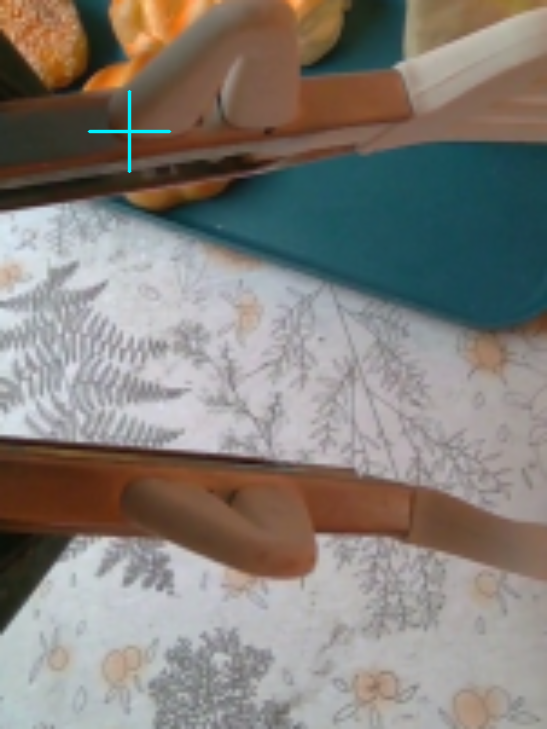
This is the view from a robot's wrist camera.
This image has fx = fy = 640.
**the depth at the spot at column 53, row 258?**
30.4 cm

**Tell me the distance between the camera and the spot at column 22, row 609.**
26.7 cm

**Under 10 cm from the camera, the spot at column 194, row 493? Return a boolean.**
true

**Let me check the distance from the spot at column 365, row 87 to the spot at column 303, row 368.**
19.4 cm

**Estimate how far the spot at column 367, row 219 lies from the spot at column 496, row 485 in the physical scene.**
12.3 cm

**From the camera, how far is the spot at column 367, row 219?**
28.1 cm

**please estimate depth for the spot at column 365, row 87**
8.5 cm

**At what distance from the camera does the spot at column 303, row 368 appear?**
27.5 cm

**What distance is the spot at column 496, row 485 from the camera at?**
25.3 cm

